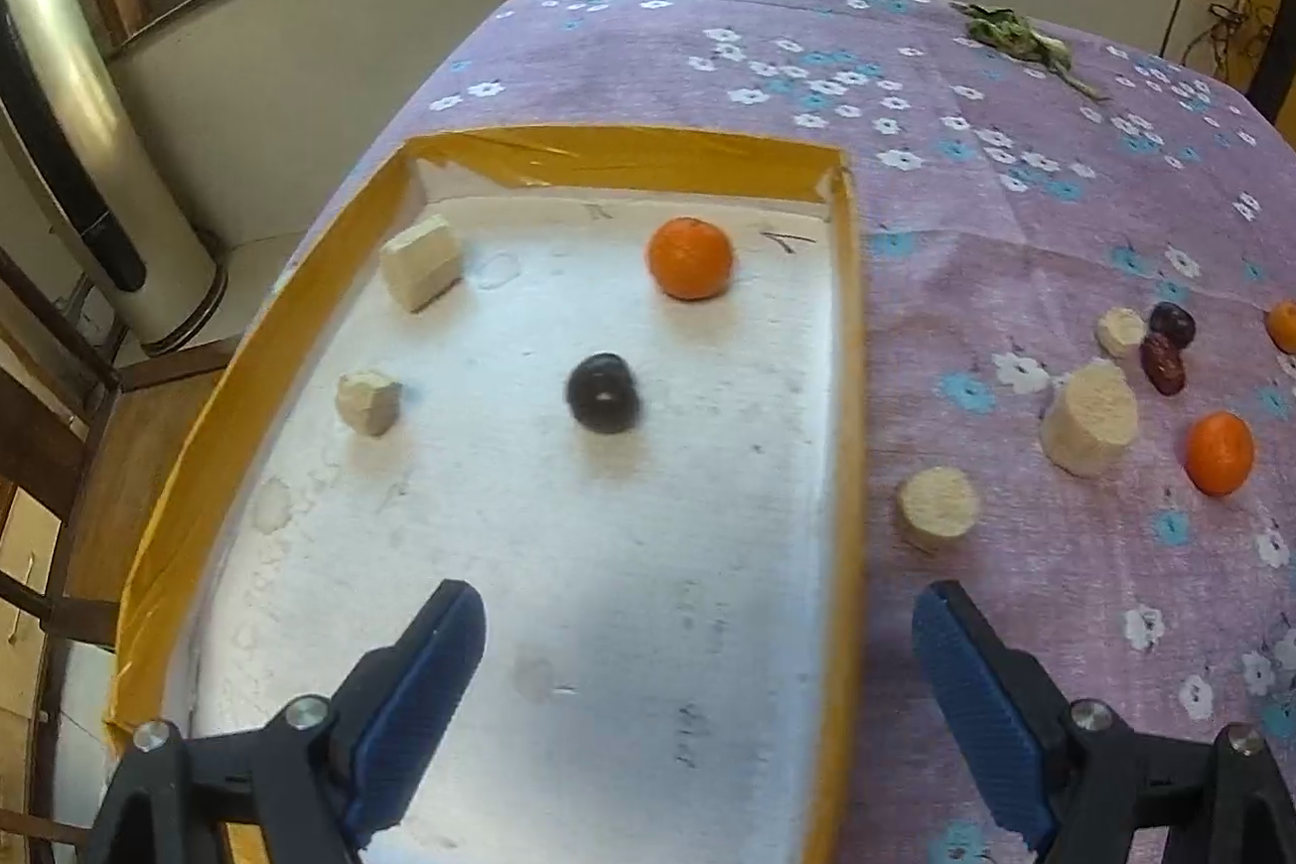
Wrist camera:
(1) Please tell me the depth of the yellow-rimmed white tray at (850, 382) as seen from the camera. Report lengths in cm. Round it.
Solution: Around 19cm.
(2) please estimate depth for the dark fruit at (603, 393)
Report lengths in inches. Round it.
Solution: Around 8in.
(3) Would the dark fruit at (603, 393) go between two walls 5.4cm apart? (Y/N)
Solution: Y.
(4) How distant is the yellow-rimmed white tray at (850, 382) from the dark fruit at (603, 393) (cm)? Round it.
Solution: Around 8cm.
